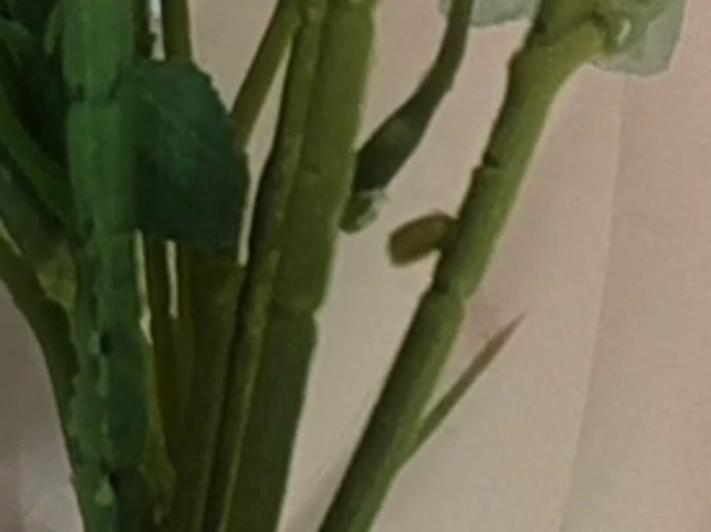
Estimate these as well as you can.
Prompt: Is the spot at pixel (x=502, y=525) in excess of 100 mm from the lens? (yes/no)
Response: Yes.

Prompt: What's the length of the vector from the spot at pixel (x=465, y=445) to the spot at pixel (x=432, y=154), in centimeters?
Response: 5.8 cm.

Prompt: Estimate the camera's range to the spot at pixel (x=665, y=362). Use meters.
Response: 0.214 m.

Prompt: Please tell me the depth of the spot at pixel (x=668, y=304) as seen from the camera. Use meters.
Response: 0.213 m.

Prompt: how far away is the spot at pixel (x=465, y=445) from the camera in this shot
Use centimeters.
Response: 17.5 cm.

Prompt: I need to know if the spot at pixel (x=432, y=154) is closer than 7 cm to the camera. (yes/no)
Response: No.

